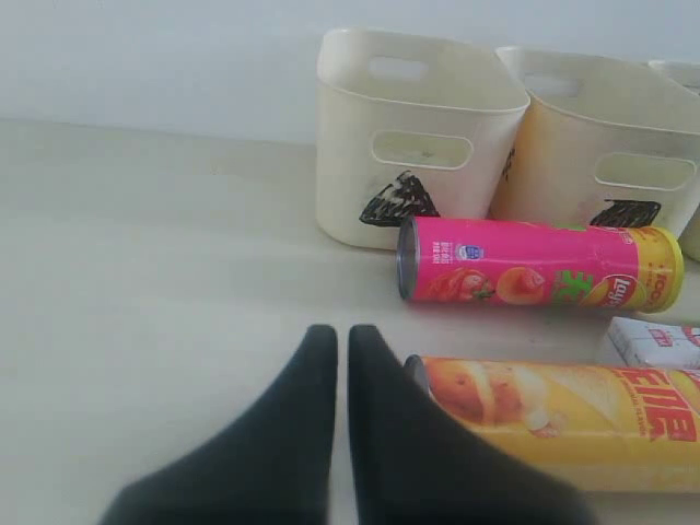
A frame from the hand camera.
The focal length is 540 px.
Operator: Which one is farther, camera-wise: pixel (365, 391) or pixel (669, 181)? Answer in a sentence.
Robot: Between pixel (365, 391) and pixel (669, 181), the greater distance from the camera belongs to pixel (669, 181).
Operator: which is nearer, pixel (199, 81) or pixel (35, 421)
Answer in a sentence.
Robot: Of pixel (199, 81) and pixel (35, 421), the camera is closer to pixel (35, 421).
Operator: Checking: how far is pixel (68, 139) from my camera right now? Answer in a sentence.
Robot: The camera sees pixel (68, 139) at a depth of 61.2 centimeters.
